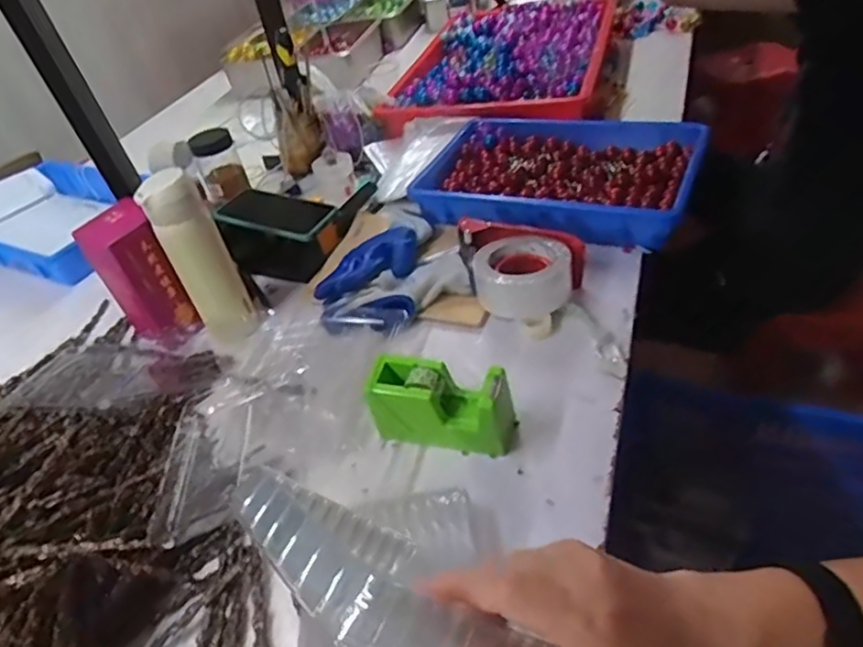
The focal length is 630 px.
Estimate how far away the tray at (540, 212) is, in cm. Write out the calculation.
Endpoints: (413, 182), (692, 190)
Actual size ~ 40.2 cm
Apparent size = sqrt((692 - 413)**2 + (190 - 182)**2) = 279 px
Distance from the camera = focal length * actual size / apparent size = 630 * 40.2 / 279 = 90.8 cm
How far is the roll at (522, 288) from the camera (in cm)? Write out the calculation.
Endpoints: (473, 278), (572, 278)
Actual size ~ 11.7 cm
Apparent size = 572 - 473 = 99 px
Distance from the camera = focal length * actual size / apparent size = 630 * 11.7 / 99 = 74.5 cm
